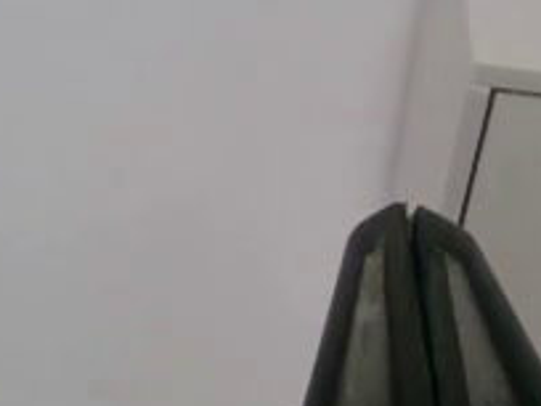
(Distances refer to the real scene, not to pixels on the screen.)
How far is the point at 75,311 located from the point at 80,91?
0.815 feet

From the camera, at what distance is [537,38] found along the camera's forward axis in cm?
34.2

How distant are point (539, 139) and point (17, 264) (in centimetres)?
59.7

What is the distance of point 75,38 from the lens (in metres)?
0.673

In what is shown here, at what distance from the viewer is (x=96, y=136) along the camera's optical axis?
0.725m

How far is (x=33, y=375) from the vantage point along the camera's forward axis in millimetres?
917

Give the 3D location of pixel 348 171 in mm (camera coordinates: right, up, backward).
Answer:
(66, 26, -713)

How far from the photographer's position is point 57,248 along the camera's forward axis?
0.802 m

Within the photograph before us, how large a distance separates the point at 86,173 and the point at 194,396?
29.2 cm

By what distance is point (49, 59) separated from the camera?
0.686 m

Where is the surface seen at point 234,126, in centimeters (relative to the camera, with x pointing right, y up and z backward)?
(-2.7, 6.1, -70.1)

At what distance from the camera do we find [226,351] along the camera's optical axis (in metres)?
0.863

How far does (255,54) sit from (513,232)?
340mm

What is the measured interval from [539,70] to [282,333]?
1.809 feet

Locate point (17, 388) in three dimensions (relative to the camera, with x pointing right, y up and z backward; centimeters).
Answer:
(-27.1, -20.0, -93.5)

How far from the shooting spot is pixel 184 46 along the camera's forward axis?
0.667 metres

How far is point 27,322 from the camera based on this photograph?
2.851 feet
